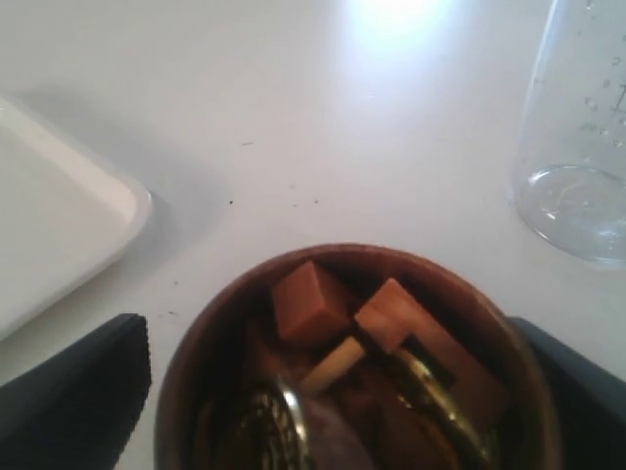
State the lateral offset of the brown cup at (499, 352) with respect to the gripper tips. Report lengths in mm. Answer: 36 to the right
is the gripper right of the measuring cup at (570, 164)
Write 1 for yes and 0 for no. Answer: 0
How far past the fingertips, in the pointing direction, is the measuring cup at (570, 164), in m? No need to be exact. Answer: 0.09
